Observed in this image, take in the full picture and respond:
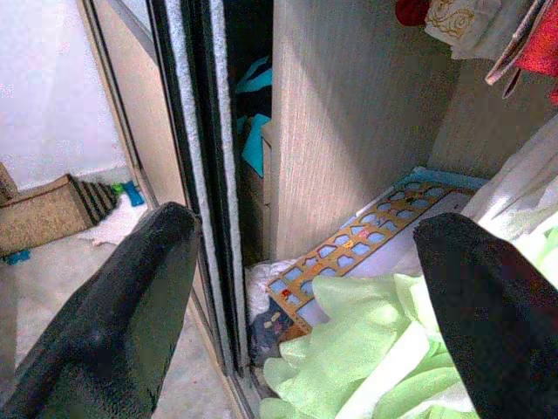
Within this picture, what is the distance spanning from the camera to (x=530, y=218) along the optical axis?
0.676ft

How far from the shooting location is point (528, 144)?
0.762ft

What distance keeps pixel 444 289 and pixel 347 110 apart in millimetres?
454

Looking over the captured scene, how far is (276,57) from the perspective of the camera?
413mm

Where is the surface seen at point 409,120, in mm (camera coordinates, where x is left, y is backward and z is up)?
(-221, -605, 146)

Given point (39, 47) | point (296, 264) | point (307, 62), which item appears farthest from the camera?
point (39, 47)

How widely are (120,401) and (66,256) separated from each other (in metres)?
1.162

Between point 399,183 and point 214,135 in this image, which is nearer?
point 214,135

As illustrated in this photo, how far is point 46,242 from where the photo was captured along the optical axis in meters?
1.074

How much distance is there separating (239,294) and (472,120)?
48.7cm

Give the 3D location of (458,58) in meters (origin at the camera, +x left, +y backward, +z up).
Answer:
(-0.198, -0.392, 0.164)

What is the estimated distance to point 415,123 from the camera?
0.620m

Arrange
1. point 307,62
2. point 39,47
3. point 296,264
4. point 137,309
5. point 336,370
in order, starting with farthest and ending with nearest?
point 39,47 → point 296,264 → point 307,62 → point 336,370 → point 137,309

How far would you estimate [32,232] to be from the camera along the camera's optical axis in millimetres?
1047

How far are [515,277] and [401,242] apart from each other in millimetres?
538

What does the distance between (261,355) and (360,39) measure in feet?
1.869

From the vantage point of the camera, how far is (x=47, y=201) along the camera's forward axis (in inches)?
43.64

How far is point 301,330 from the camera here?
1.764ft

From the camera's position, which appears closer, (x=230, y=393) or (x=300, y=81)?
(x=300, y=81)

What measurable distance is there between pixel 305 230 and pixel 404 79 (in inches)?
11.47

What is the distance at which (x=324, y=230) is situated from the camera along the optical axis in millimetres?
663

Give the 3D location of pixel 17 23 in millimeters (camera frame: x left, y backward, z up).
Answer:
(683, -930, 478)

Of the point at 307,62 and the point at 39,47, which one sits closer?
the point at 307,62
